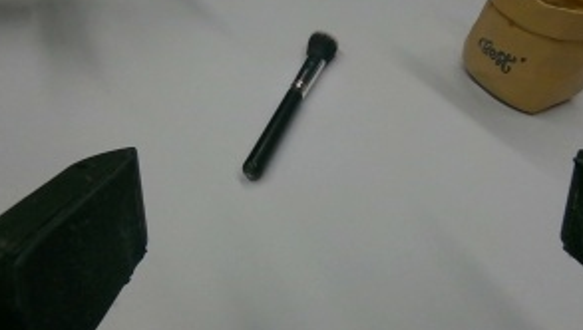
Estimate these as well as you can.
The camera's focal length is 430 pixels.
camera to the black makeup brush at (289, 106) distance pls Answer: I'd say 10.8 inches.
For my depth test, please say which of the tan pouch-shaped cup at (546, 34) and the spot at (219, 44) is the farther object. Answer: The spot at (219, 44) is farther.
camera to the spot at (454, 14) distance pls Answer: Roughly 14.9 inches from the viewpoint.
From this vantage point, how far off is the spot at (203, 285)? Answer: Around 7.9 inches.
